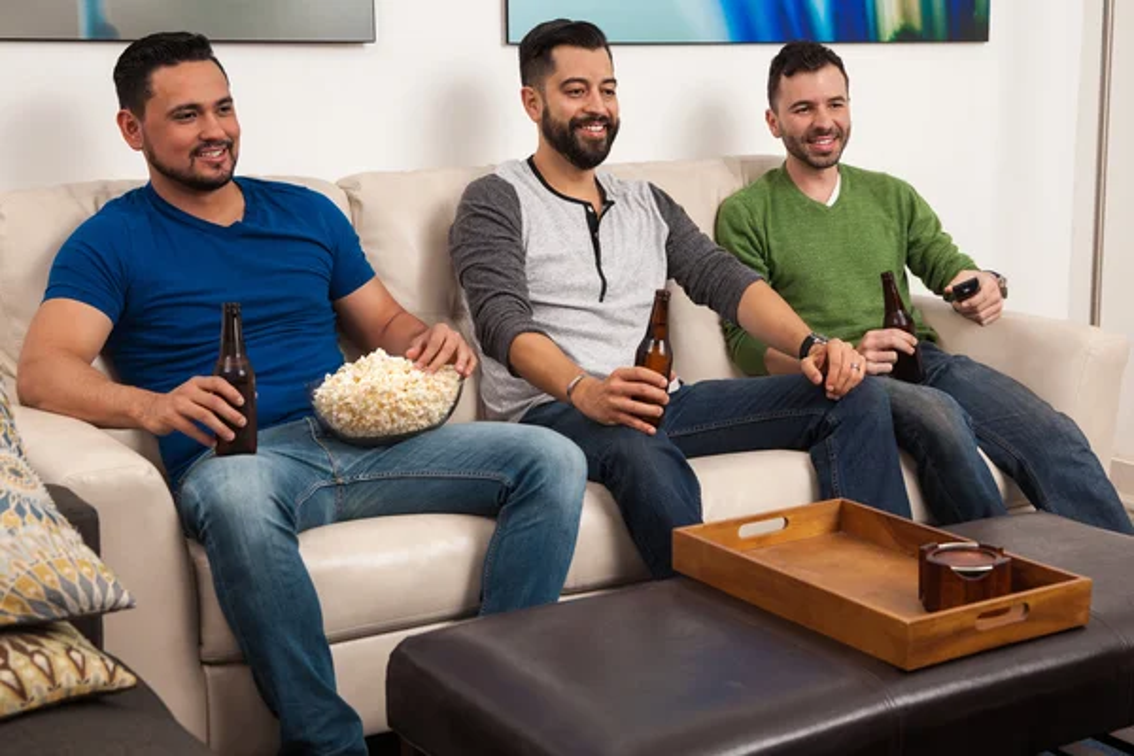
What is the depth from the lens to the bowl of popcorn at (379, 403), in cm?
241.0
